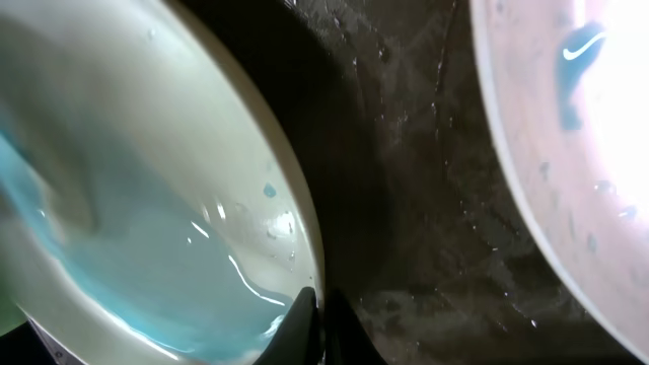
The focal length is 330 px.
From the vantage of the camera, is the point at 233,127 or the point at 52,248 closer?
the point at 233,127

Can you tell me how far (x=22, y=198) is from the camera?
0.482ft

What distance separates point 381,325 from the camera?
106mm

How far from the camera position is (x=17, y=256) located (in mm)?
154

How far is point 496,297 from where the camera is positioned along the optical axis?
87 mm

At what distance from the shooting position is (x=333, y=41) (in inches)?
2.96

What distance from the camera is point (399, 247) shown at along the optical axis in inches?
3.60

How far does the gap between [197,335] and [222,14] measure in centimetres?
12.4

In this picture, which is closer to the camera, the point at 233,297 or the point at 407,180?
the point at 407,180

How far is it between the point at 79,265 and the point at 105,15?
0.116m

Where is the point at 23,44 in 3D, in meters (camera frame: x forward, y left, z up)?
(0.109, 0.099, 0.046)

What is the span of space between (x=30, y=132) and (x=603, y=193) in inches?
7.04

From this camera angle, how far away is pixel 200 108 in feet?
0.300

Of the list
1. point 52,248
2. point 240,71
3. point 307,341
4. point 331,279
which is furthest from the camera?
point 52,248

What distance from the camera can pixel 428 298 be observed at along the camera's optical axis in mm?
95

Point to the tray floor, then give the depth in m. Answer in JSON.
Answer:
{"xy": [407, 203], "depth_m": 0.085}

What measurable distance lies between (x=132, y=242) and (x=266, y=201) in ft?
0.235

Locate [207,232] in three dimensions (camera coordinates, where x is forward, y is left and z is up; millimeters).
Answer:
(111, 38, -17)
